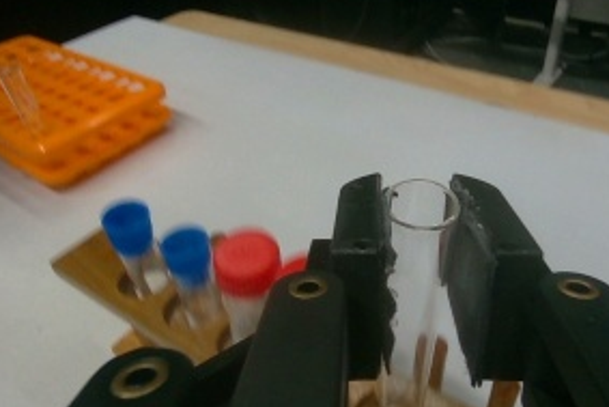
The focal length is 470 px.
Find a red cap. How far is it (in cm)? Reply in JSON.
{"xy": [248, 255], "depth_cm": 14.4}
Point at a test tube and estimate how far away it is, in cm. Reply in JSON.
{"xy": [183, 244], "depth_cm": 16.2}
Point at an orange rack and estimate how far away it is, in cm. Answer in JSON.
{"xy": [102, 110], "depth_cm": 39.0}
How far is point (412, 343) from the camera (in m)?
0.094
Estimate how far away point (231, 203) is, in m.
0.363
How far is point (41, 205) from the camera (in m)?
0.369
